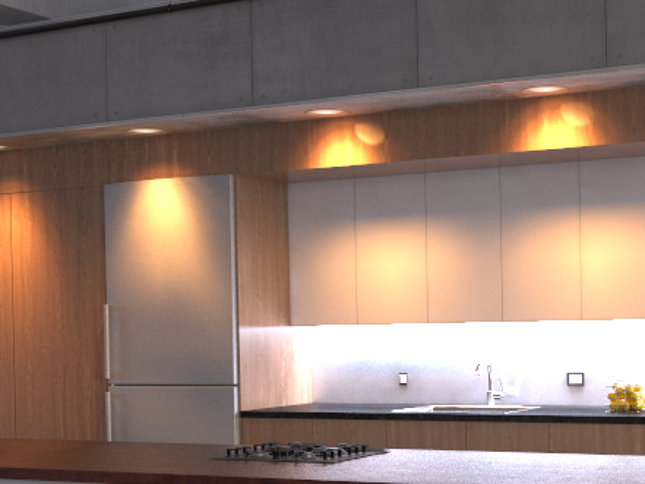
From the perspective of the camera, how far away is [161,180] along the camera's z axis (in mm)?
7974

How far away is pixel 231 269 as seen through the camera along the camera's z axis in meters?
7.72

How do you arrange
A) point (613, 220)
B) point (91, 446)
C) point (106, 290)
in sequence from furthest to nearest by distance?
point (106, 290) > point (613, 220) > point (91, 446)

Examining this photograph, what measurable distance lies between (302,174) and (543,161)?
147 centimetres

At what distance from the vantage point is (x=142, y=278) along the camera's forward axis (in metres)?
8.03

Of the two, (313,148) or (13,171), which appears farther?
(13,171)

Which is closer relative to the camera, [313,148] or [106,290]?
[313,148]

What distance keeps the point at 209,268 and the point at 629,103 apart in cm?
269

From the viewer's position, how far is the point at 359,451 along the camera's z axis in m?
5.78

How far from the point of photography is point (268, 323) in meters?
7.98

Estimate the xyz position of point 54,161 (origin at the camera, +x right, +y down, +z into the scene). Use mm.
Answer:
(-1686, -499, 8515)

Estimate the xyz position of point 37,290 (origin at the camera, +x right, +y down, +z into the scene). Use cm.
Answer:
(-182, 32, 855)

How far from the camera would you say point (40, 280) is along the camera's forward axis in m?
8.54

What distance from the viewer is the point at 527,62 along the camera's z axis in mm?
6301

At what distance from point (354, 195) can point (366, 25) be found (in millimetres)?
1456

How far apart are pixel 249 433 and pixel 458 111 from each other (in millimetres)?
2255

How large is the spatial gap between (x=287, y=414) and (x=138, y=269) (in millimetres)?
1343

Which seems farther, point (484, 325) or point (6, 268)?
point (6, 268)

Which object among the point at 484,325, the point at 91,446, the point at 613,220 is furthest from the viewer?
the point at 484,325

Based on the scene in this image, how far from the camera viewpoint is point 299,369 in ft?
27.0

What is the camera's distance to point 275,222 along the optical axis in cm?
810

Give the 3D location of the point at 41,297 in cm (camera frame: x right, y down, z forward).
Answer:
(-179, 37, 853)

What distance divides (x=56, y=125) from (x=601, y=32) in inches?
133
